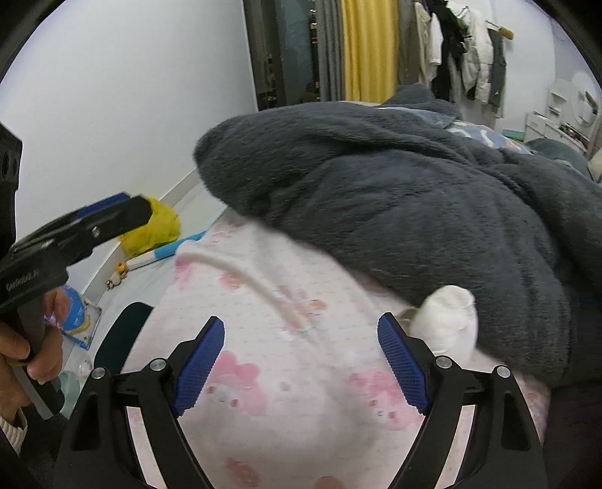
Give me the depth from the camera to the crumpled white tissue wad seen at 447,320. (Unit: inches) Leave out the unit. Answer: 5.1
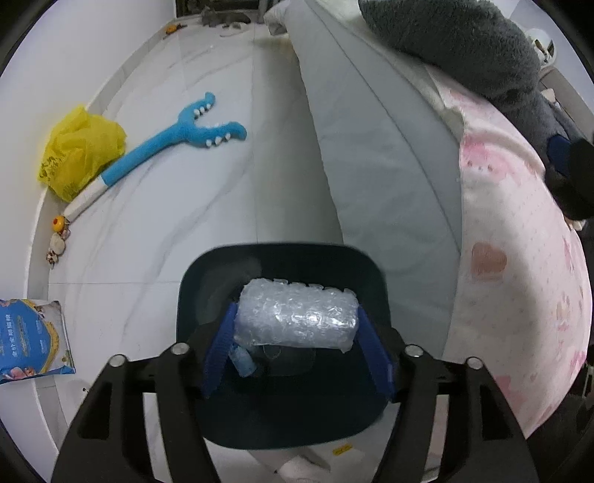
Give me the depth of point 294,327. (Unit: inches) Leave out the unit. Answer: 4.2
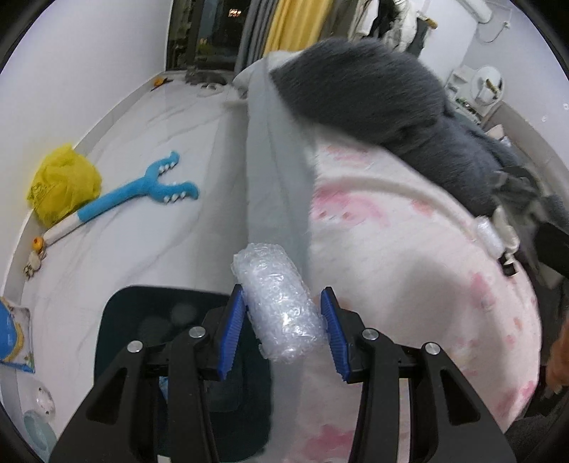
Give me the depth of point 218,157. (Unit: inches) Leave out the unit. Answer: 33.6
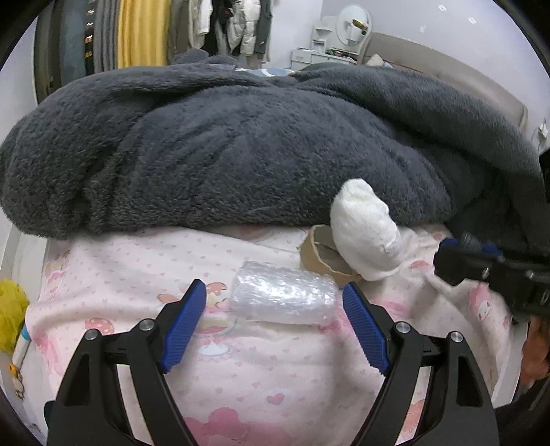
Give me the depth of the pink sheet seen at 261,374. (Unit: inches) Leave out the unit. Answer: 3.8
